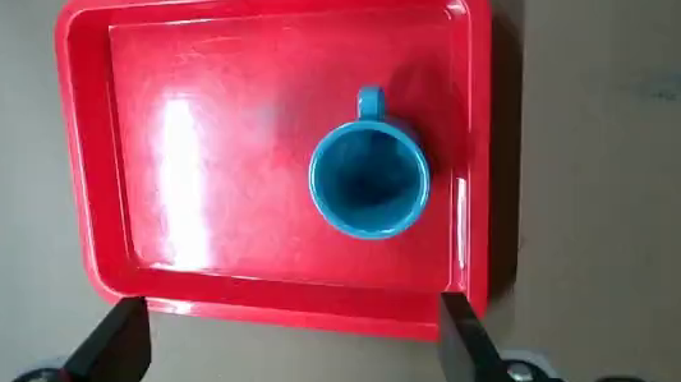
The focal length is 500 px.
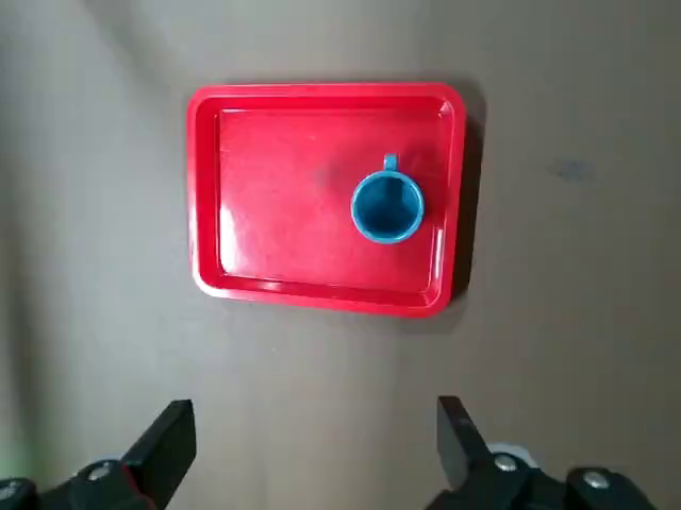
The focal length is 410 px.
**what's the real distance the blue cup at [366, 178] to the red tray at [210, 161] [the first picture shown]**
About 13.3 centimeters.

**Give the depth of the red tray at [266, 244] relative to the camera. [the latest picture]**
About 54.3 centimeters.

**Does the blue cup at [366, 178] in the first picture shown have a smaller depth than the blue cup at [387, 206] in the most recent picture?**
Yes.

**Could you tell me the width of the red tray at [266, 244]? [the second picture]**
About 35.7 centimeters.

